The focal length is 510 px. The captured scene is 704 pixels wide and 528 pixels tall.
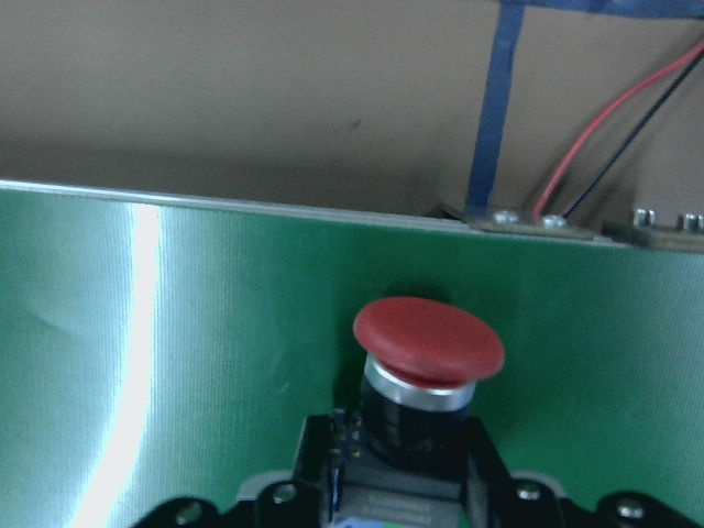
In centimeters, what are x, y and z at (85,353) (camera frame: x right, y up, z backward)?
(-8.5, -2.8, -16.1)

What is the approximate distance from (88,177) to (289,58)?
10.0cm

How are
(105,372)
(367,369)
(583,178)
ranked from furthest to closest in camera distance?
(583,178)
(105,372)
(367,369)

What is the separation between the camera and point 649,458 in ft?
0.528

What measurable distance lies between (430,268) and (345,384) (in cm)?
4.5

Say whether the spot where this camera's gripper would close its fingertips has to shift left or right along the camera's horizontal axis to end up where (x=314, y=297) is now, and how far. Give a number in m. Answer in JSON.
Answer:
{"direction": "left", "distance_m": 0.024}

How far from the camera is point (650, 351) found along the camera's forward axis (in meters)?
0.154

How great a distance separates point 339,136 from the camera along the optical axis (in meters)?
0.213

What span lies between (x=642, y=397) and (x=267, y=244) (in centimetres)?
12.4

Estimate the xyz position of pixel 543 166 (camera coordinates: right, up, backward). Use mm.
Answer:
(79, 40, -212)

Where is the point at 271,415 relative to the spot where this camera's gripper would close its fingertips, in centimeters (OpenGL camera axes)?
(-3.8, 1.0, -0.2)

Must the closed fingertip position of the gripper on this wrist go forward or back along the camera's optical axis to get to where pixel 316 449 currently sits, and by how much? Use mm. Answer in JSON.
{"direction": "back", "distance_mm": 23}

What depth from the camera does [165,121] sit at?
0.214 meters

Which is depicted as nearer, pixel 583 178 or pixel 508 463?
pixel 508 463

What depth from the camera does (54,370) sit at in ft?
0.532

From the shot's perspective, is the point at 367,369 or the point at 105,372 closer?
the point at 367,369

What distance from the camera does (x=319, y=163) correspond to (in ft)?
0.705

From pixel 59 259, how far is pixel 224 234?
0.169ft

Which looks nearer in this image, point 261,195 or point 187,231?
point 187,231

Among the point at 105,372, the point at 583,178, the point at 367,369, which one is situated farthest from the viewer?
the point at 583,178

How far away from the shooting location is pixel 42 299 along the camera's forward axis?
6.20 inches

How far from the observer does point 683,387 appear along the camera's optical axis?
0.511ft

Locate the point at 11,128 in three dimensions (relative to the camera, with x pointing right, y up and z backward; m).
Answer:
(-0.146, 0.058, -0.216)

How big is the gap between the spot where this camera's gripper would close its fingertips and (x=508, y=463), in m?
0.038

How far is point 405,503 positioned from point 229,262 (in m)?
0.083

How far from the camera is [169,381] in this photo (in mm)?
161

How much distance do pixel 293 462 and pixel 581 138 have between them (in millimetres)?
166
